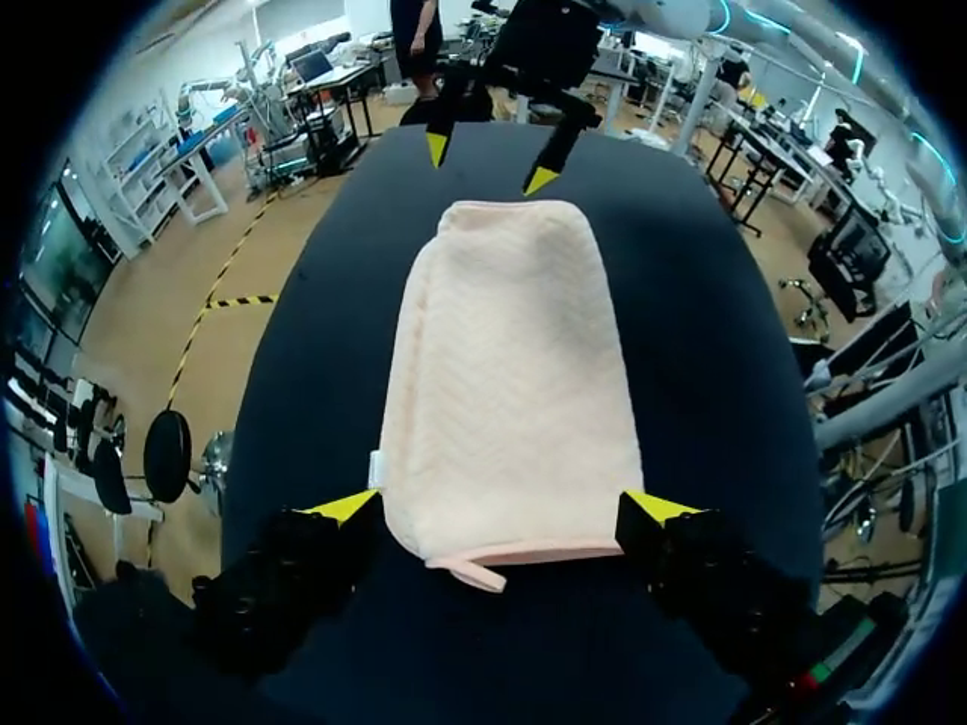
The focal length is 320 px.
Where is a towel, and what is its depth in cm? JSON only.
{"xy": [506, 378], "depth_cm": 24.5}
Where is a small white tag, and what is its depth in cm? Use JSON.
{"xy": [373, 467], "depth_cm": 22.9}
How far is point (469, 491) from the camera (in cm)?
20.8
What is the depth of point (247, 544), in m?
0.194
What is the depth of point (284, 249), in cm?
130.8
